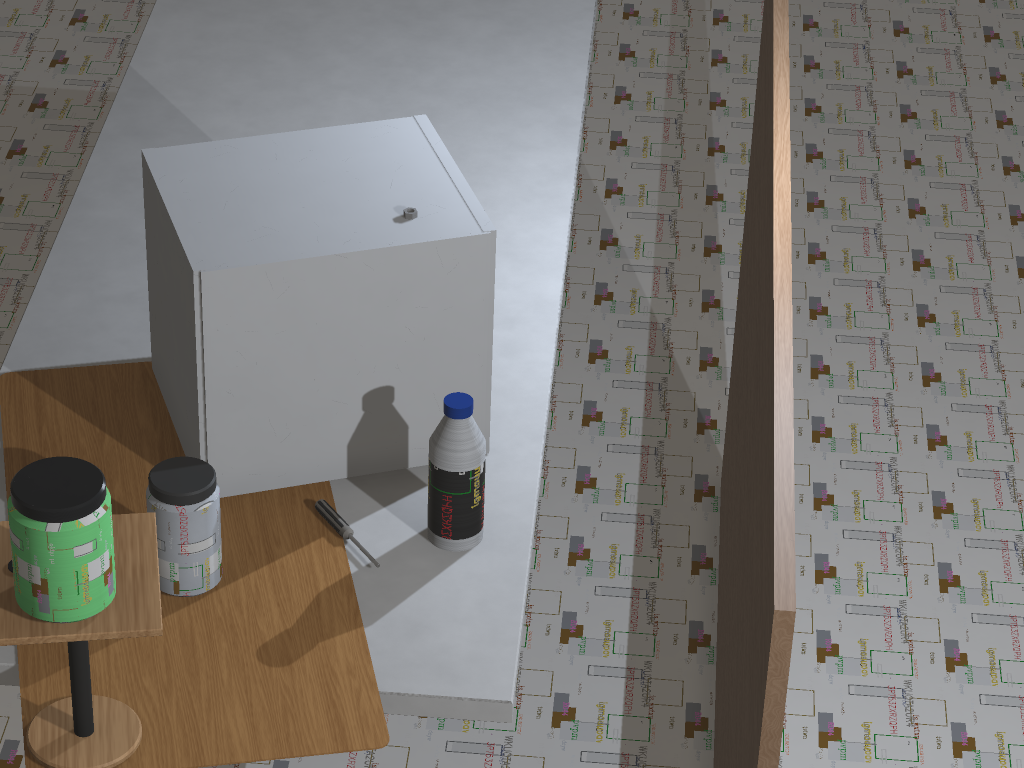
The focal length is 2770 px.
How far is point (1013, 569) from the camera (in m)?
4.273
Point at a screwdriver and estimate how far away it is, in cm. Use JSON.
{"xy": [340, 526], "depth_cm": 285.5}
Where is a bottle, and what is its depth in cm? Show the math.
Location: (456, 477)
Opposite edges: (428, 471), (484, 472)
Apparent span = sqrt((484 - 428)^2 + (472 - 471)^2) = 56 px
True span ≈ 5.7 cm
Depth = focal length * true span / apparent span = 2770 * 5.7 / 56 = 281.9 cm
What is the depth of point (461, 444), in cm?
278.3
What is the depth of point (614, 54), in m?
5.685
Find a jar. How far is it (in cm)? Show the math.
Location: (186, 525)
Opposite edges: (181, 457), (186, 596)
Apparent span = sqrt((186 - 181)^2 + (596 - 457)^2) = 139 px
True span ≈ 14.0 cm
Depth = focal length * true span / apparent span = 2770 * 14.0 / 139 = 279.0 cm
